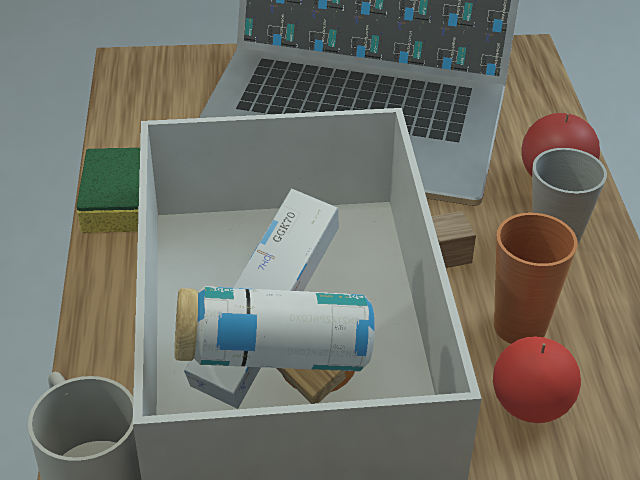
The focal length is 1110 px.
<question>How far is the sponge at x=109, y=190 from where the picture was taken?</question>
<answer>approximately 114.2 centimetres</answer>
<question>Find the depth of the cup at x=568, y=177.</question>
<answer>approximately 114.3 centimetres</answer>
<question>i need the depth for the point at x=342, y=223</question>
<answer>approximately 115.9 centimetres</answer>
<question>What's the length of the vector from the cup at x=568, y=177 to the sponge at x=109, y=190?</question>
<answer>approximately 47.4 centimetres</answer>
<question>Is the point at x=435, y=43 nearer the camera than the cube at x=455, y=238, or is it the reverse?</question>
<answer>the cube at x=455, y=238</answer>
<question>Tell me which of the point at x=153, y=230 and the point at x=41, y=221 is more distant from the lens.</question>
<answer>the point at x=41, y=221</answer>
<question>how far away is the point at x=250, y=10 from the cube at x=455, y=238</question>
<answer>approximately 45.9 centimetres</answer>
